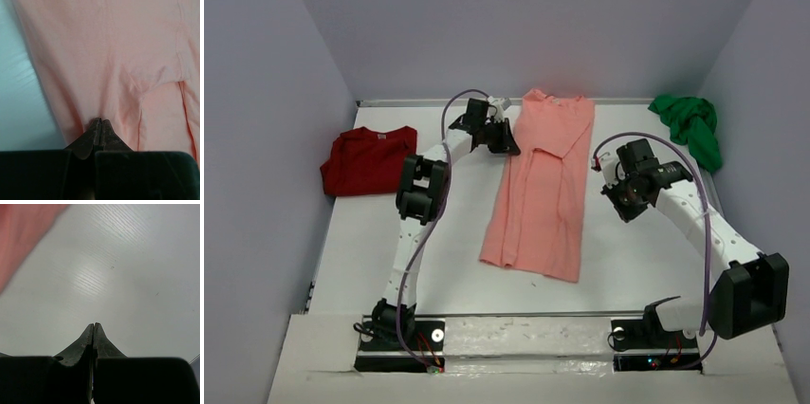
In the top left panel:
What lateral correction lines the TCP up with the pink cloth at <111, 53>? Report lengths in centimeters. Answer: 0.9 centimetres right
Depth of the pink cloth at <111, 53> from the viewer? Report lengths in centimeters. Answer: 16.3 centimetres
